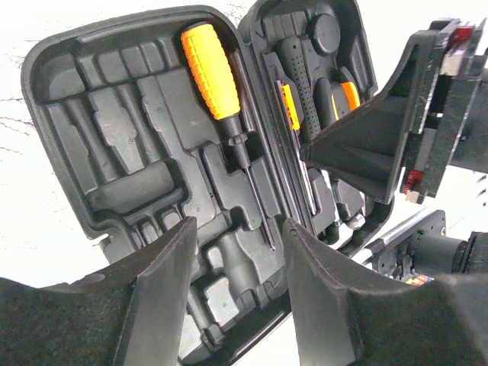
[request] To keep away from the tool case at pixel (142, 162), should the gripper head left or head right?
1. right 2. left
[reply] 1. right
[request] Which side should the gripper move toward to increase its distance from the small screwdriver at pixel (203, 51)?
1. right 2. left
[reply] 1. right
[request] Which direction on screen, down or up, brings the small screwdriver at pixel (203, 51) to the tool case at pixel (142, 162)?
1. up 2. down
[reply] 2. down
